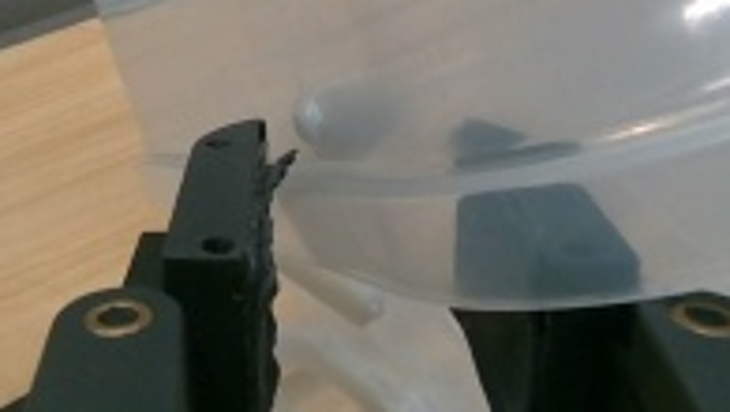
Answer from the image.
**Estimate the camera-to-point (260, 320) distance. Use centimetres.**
8.3

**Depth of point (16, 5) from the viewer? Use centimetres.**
158.0

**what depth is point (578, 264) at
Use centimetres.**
8.0

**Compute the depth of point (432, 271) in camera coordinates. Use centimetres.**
8.9

